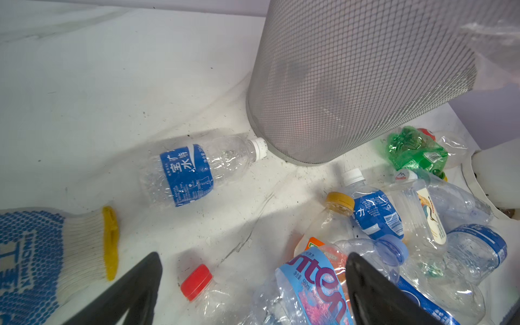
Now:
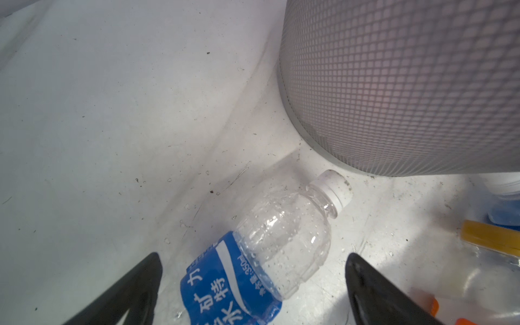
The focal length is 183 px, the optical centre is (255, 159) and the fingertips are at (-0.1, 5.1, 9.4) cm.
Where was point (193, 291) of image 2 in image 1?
[167, 155]
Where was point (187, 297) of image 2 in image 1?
[163, 157]
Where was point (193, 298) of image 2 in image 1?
[167, 157]
